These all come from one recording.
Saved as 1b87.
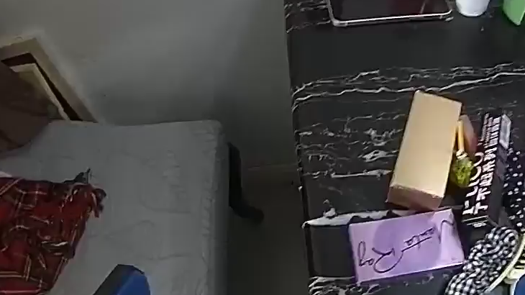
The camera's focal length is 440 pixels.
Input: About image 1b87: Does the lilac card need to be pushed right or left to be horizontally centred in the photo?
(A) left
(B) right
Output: (A)
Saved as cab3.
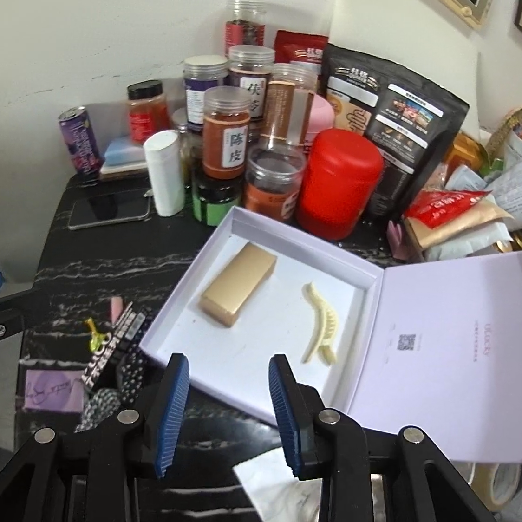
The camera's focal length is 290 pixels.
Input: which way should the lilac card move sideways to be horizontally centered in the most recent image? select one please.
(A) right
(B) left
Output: (A)
